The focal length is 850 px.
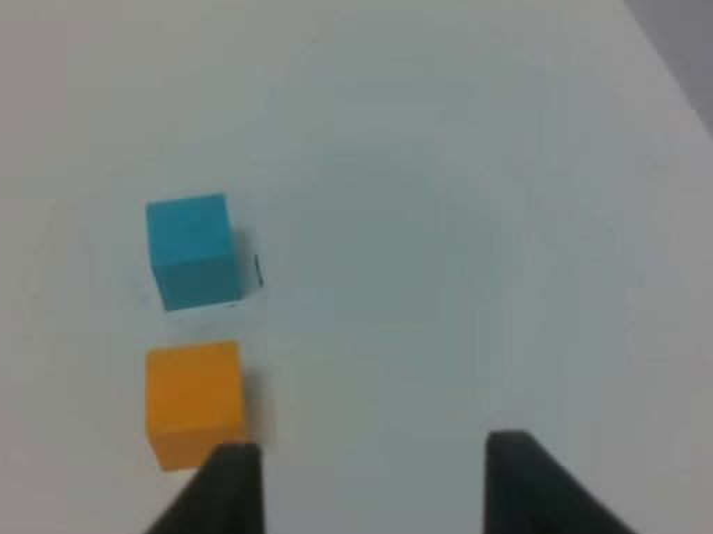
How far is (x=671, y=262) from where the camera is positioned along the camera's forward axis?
45.6cm

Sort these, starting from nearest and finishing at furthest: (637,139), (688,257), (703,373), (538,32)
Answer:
1. (703,373)
2. (688,257)
3. (637,139)
4. (538,32)

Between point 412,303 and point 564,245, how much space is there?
0.303ft

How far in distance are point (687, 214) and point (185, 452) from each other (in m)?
0.300

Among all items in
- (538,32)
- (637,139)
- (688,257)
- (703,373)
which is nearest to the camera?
(703,373)

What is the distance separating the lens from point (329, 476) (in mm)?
377

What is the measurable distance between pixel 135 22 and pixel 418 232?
0.875 ft

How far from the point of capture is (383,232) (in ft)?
1.531

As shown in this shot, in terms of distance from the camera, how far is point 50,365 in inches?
16.19

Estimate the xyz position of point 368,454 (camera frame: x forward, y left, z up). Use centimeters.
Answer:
(38.4, -0.5, -8.5)

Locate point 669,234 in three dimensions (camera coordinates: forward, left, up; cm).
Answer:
(46.8, -16.9, 1.8)

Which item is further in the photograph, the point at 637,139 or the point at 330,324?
the point at 637,139

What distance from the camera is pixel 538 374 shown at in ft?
1.348

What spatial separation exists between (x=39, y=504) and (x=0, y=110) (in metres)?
0.270

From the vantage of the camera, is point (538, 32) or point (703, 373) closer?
point (703, 373)

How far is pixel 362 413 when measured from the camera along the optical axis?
397 mm

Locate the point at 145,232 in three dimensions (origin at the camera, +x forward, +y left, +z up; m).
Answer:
(0.465, 0.116, 0.019)

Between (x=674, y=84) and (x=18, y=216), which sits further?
(x=674, y=84)

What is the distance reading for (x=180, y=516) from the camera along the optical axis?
94mm

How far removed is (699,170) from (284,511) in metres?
0.310

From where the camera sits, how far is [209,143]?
1.673 feet

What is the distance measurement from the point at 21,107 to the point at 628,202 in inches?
14.55

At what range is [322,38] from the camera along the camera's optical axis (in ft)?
1.892
